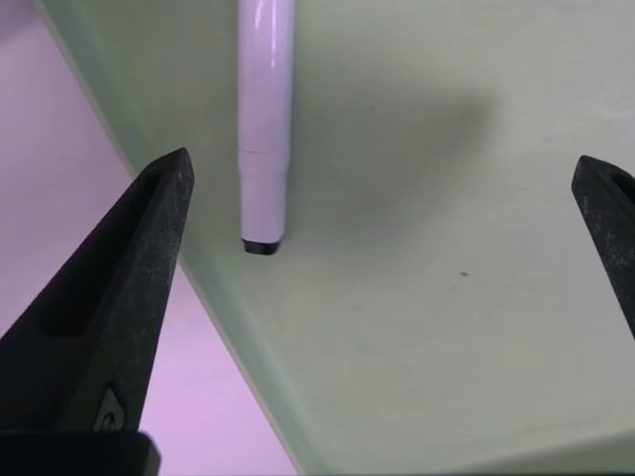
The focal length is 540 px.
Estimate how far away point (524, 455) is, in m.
0.20
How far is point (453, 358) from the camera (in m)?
0.19
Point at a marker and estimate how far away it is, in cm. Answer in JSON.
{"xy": [263, 53], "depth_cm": 15.9}
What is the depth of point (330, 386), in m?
0.21
